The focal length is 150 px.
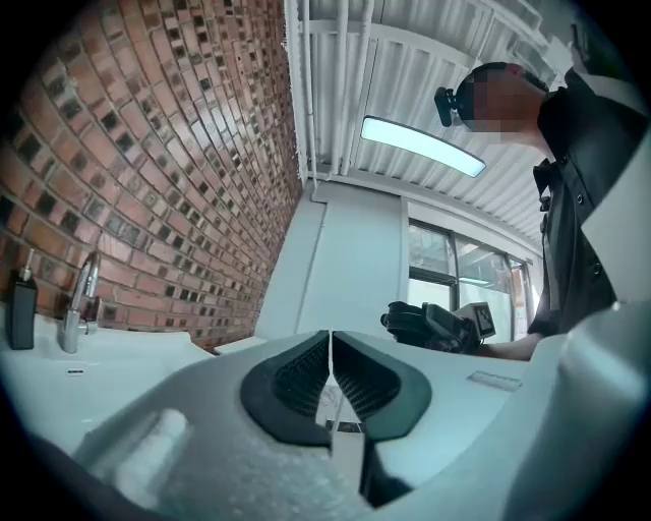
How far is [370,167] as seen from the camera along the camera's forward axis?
6.000ft

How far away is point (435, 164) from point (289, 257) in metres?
2.079

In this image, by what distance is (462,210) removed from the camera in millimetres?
1763

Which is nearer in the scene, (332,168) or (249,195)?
(249,195)

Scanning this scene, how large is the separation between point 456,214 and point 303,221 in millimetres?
2180

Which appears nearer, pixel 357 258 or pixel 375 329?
pixel 375 329

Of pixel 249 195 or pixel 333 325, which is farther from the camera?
pixel 333 325

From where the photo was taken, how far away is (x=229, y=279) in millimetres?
814

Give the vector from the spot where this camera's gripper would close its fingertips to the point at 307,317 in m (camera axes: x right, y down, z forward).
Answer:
(-0.191, 0.512, 1.236)

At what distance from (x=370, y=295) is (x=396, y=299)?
0.887ft

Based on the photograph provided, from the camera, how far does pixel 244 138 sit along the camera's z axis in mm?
622

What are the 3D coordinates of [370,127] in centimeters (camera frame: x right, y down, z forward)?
(35.2, -105.4, 101.7)

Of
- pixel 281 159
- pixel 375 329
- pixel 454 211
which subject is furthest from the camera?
pixel 454 211

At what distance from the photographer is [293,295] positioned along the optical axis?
4.643ft

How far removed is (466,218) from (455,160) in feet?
4.238

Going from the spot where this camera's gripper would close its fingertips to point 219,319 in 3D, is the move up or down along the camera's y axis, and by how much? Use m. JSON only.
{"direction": "down", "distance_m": 0.314}

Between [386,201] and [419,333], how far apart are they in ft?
6.459

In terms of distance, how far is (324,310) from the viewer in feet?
4.510

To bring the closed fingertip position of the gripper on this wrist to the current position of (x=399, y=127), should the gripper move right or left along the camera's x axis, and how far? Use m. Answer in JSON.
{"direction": "right", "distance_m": 0.564}

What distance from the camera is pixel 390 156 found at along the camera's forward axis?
5.293ft

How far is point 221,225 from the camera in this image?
2.177 feet

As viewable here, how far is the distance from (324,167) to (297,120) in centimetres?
83.6

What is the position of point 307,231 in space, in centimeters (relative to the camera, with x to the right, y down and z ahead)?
(-22.0, -27.6, 166.9)

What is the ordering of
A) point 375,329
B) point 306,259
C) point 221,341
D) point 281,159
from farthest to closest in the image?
point 306,259, point 375,329, point 281,159, point 221,341

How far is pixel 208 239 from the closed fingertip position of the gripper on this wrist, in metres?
0.748

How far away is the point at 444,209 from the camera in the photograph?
1837 mm

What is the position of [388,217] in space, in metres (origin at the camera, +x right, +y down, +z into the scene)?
(0.739, -0.482, 1.785)
